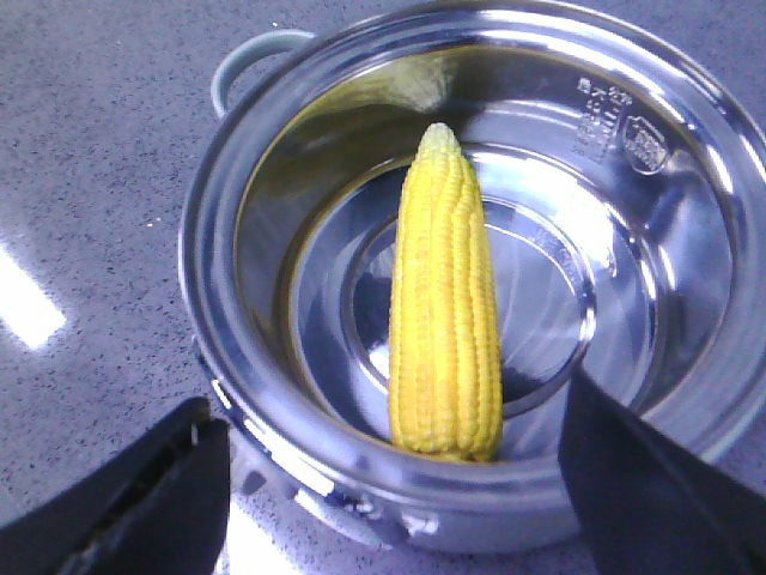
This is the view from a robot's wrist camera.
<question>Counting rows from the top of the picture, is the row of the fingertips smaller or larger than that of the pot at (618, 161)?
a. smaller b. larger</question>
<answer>b. larger</answer>
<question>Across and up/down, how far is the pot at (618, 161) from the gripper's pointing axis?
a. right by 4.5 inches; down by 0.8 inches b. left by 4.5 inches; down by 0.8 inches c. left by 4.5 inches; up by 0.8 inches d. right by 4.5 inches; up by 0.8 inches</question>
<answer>d. right by 4.5 inches; up by 0.8 inches</answer>
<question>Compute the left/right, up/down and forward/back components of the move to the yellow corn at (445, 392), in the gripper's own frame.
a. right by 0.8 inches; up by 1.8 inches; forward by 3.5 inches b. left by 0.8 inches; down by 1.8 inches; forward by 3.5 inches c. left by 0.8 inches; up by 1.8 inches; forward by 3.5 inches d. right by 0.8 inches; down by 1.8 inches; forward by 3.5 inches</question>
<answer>d. right by 0.8 inches; down by 1.8 inches; forward by 3.5 inches</answer>
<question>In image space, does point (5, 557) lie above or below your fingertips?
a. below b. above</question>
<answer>a. below</answer>
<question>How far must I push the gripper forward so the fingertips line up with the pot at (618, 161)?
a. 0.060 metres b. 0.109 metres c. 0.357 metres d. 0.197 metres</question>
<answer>d. 0.197 metres</answer>
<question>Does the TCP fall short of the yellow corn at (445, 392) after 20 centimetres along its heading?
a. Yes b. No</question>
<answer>b. No</answer>
